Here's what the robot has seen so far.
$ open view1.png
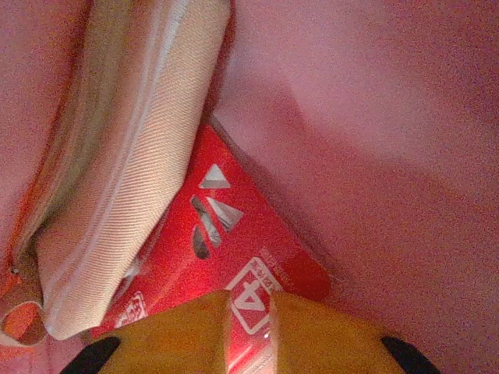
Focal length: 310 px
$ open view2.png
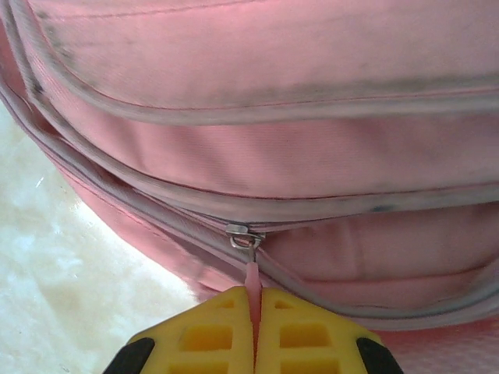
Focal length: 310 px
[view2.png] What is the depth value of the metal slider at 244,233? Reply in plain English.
The camera is 11.4 cm from the metal slider at 244,233.
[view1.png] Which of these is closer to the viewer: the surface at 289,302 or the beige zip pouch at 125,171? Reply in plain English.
The surface at 289,302 is the nearer one.
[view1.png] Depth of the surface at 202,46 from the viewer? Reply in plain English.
Depth: 10.2 cm.
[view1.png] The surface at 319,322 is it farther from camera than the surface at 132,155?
Nope
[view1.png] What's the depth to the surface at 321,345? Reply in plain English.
Depth: 6.1 cm.
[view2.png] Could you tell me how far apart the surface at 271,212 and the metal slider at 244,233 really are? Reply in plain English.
~1.5 cm
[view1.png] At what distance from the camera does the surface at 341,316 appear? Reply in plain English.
7.3 cm or so.
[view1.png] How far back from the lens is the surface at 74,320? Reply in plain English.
Approximately 12.4 cm.
